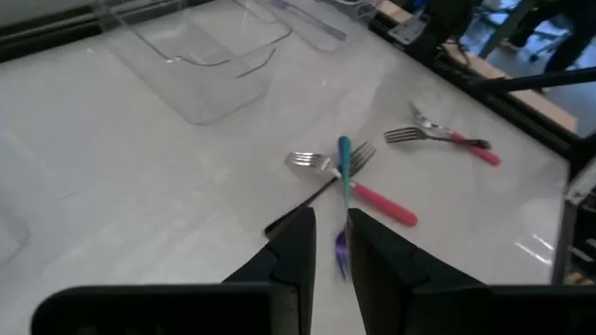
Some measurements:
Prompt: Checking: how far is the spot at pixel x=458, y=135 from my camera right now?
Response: 0.550 metres

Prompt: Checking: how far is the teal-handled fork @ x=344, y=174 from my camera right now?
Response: 0.426 metres

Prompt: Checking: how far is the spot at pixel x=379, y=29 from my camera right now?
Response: 0.693 metres

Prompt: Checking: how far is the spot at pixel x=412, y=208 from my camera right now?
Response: 0.441 metres

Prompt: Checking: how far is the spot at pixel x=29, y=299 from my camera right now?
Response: 0.295 metres

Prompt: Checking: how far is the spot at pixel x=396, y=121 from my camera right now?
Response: 0.543 metres

